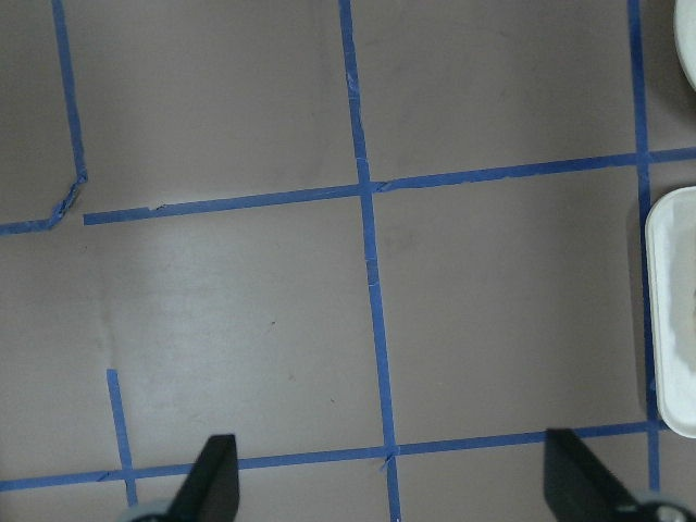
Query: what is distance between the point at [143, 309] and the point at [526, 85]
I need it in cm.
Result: around 38.8 cm
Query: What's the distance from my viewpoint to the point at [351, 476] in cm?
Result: around 46.7 cm
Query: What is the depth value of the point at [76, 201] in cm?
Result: around 44.0 cm
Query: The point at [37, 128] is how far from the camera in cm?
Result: around 43.5 cm
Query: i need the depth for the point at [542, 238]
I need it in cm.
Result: around 43.9 cm
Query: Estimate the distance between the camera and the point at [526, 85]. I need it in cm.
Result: around 42.5 cm
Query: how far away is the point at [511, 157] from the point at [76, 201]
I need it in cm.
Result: around 38.1 cm
